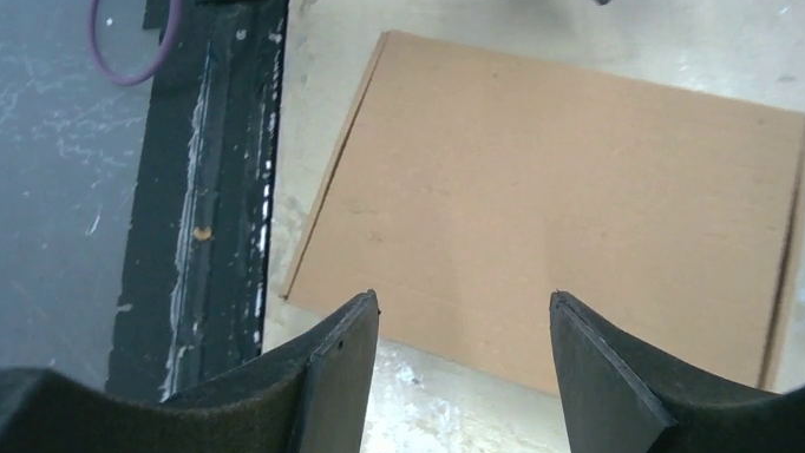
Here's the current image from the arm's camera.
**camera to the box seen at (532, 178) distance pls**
0.290 metres

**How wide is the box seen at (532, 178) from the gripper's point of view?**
0.179 metres

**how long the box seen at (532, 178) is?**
0.262 metres

